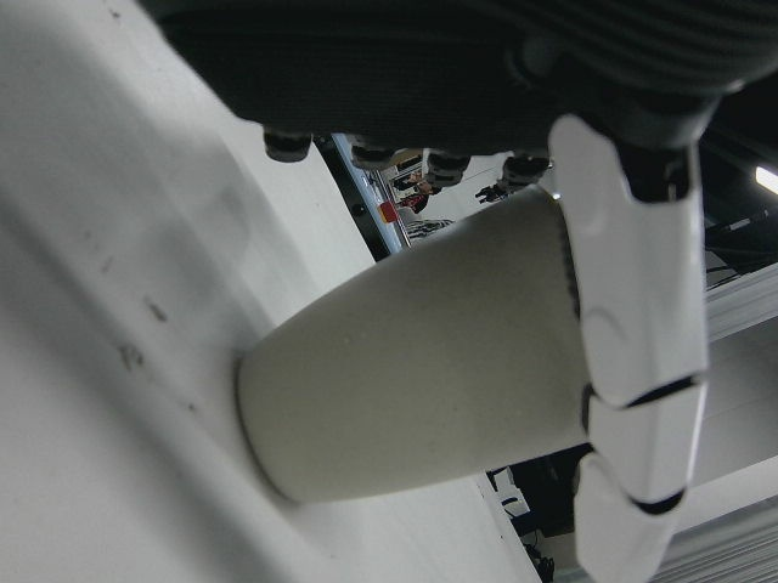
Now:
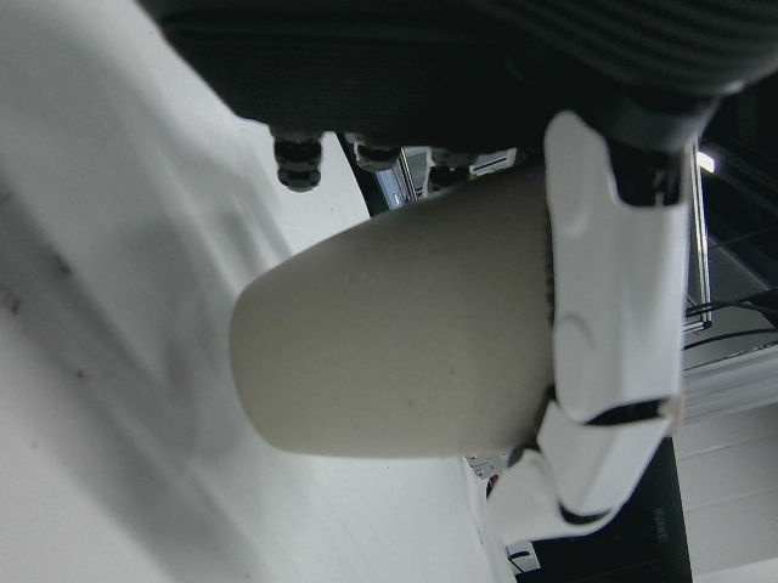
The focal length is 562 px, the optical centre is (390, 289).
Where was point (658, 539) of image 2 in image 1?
hidden
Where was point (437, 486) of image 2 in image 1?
hidden
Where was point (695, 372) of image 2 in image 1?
hidden
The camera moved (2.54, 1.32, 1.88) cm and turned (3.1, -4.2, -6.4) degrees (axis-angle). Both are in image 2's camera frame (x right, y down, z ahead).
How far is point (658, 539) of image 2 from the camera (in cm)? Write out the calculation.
In image 1: hidden, so can't triangulate
Estimated depth ≈ 116.4 cm
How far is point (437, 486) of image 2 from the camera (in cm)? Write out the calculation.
In image 1: hidden, so can't triangulate
Estimated depth ≈ 47.3 cm
